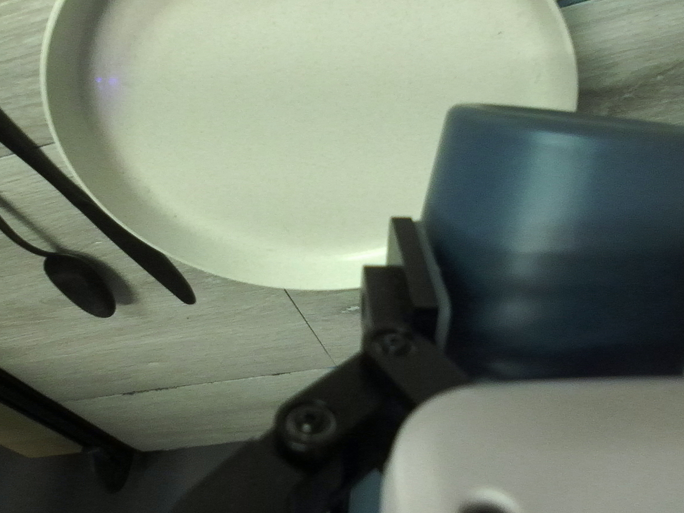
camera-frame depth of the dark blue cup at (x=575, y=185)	12.4cm
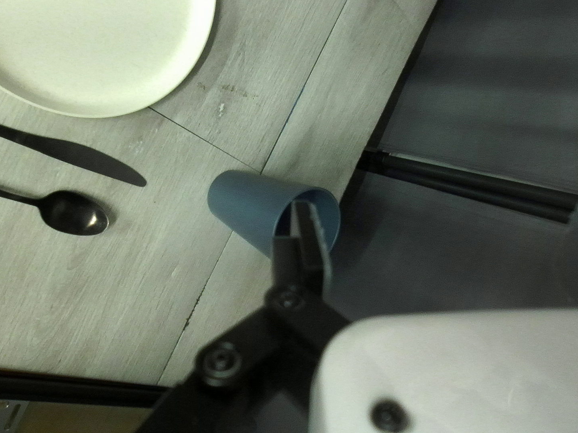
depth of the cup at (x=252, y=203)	44.2cm
